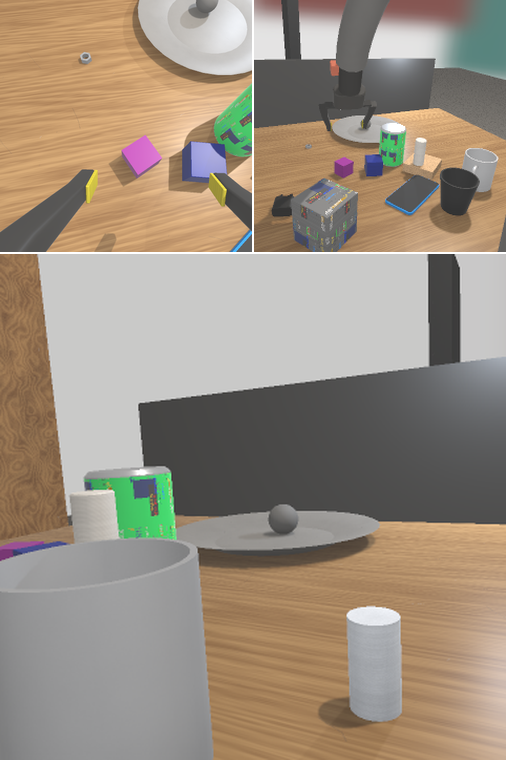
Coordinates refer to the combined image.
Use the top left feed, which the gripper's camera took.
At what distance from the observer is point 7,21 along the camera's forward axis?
1.235 ft

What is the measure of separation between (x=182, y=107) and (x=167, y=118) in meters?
0.033

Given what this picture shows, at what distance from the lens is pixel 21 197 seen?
0.883 ft

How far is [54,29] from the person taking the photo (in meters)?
0.370

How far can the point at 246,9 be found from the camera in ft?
1.249

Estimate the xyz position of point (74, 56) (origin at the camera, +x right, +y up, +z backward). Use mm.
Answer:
(-84, 115, -348)

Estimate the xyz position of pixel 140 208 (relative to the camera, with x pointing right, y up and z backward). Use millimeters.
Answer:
(19, -105, -261)

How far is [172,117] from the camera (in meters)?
0.307

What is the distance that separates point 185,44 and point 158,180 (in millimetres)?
240

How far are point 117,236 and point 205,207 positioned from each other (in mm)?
118

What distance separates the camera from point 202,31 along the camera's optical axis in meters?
0.364

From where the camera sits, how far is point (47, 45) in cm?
35.7

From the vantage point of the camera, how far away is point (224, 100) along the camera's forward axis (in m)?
0.317
